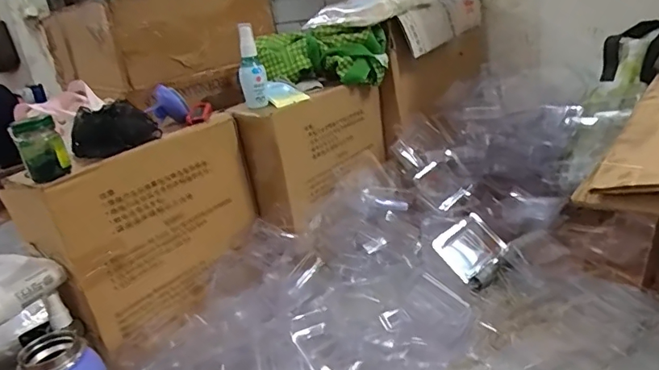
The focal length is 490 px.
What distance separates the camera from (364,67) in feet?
2.779

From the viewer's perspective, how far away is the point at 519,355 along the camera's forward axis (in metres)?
0.553

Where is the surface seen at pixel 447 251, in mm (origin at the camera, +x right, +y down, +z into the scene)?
(173, 98, 716)

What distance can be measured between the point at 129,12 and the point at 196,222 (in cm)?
41.4

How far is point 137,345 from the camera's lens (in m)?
0.608

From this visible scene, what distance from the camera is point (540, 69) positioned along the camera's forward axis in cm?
102.5

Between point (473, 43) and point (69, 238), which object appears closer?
point (69, 238)

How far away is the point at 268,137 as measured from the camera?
28.22 inches

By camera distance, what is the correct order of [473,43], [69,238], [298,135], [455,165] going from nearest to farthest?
[69,238] → [298,135] → [455,165] → [473,43]

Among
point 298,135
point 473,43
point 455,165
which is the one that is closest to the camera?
point 298,135

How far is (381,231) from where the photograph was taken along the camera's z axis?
2.496ft

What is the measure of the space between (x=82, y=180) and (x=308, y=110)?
34.0cm

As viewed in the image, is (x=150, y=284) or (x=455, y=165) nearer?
(x=150, y=284)

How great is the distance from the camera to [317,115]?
2.530 ft

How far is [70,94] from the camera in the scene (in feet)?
2.551

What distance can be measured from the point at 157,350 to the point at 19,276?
182mm

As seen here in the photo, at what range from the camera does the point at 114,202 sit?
592mm

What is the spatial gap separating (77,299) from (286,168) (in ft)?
1.064

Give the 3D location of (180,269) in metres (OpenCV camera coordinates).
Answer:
(-0.209, 0.119, 0.680)

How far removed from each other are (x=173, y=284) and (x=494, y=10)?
2.912 ft

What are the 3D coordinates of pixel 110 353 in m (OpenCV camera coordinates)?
(-0.270, 0.208, 0.600)

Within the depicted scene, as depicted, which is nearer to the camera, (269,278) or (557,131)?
(269,278)

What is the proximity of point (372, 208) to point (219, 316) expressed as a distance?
0.280m
